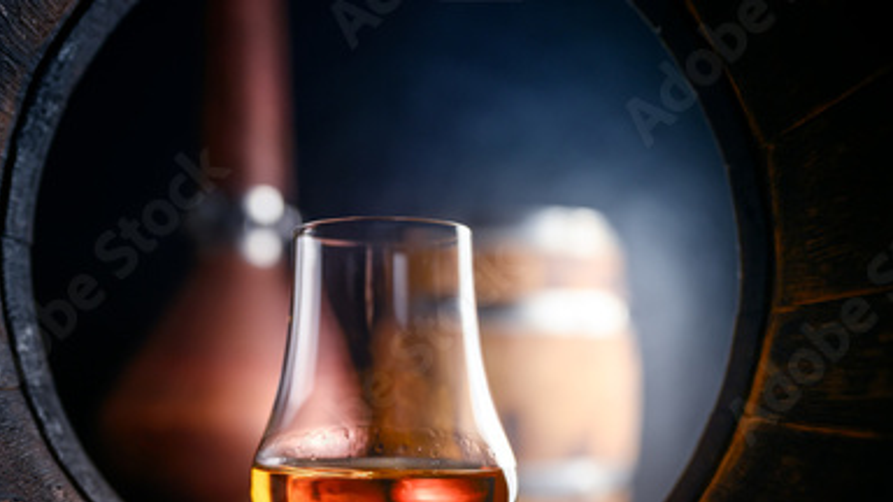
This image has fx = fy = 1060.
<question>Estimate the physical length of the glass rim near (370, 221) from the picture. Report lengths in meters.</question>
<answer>About 0.048 m</answer>
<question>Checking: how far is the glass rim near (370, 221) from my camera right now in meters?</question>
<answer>About 0.292 m</answer>
